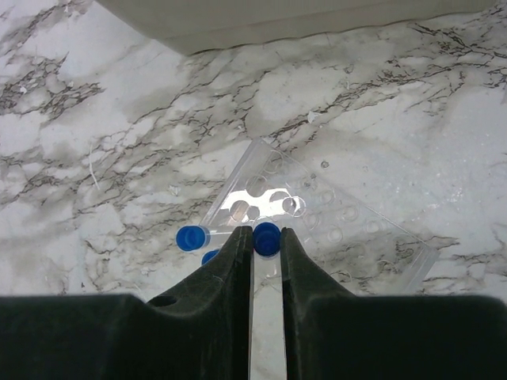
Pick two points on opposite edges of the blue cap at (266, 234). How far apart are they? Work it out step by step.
Real size ≈ 1.4 cm
Endpoints: (266, 222), (266, 256)
Size in the image = 256 − 222 = 34 px
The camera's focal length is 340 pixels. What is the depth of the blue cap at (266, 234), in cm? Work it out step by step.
Distance from the camera = focal length × real size / size in the image = 340 × 1.4 / 34 = 14.0 cm
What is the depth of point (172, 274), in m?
0.268
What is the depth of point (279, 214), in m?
0.252
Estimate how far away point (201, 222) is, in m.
0.266
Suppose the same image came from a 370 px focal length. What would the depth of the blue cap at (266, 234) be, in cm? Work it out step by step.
Distance from the camera = focal length × real size / size in the image = 370 × 1.4 / 34 = 15.2 cm
